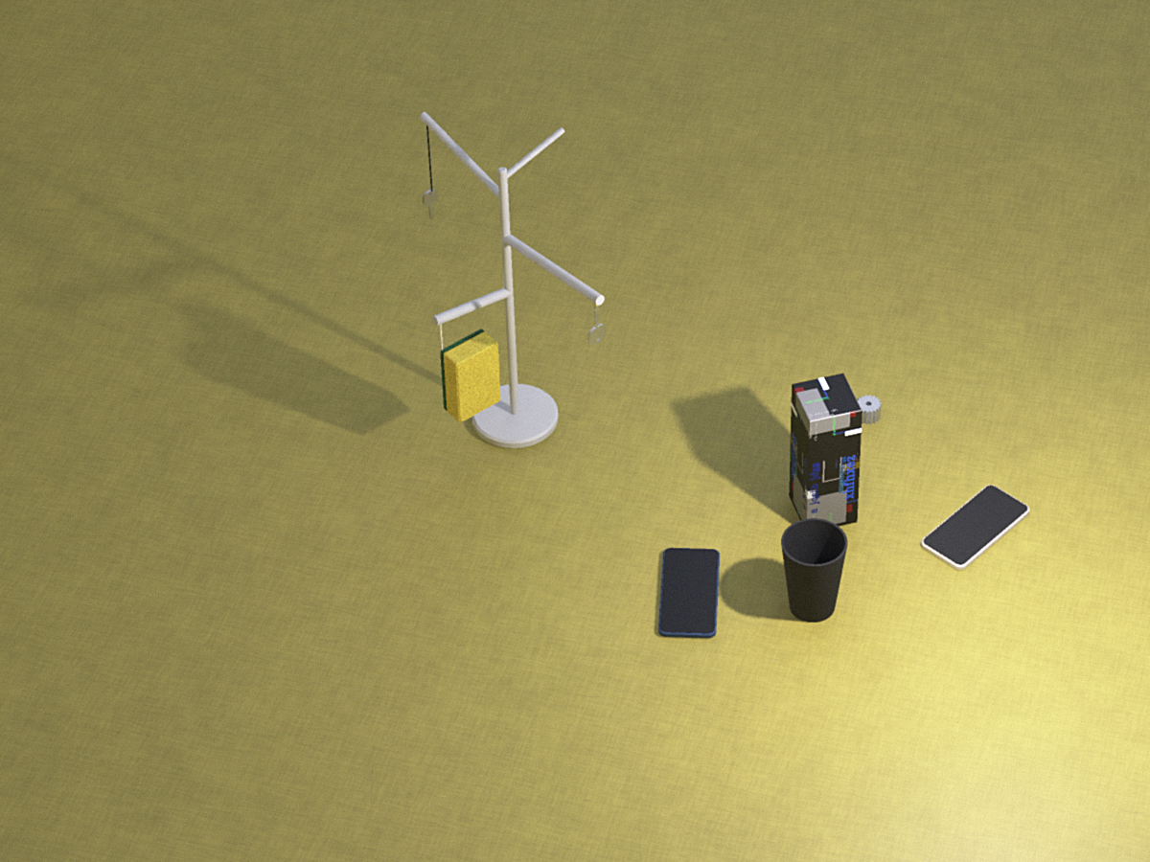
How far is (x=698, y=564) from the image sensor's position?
4.294 metres

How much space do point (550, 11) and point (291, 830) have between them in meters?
1.568

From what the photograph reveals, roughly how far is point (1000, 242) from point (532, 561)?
859mm

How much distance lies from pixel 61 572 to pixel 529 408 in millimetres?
638

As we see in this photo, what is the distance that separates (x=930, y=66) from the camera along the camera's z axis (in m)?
5.001

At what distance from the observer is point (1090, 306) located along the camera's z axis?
4627mm

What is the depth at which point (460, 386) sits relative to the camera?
4327 mm

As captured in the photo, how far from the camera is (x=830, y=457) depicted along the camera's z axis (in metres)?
4.255

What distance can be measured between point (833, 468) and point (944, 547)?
0.572ft

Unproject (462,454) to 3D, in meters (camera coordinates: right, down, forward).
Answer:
(-0.144, 0.030, 4.455)

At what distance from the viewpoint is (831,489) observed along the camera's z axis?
4.296 metres

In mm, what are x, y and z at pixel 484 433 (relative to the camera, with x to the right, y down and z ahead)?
(-116, 3, 4464)

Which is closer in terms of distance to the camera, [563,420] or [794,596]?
[794,596]

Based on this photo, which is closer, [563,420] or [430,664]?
[430,664]

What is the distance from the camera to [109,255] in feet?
15.588

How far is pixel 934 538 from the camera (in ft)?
14.158
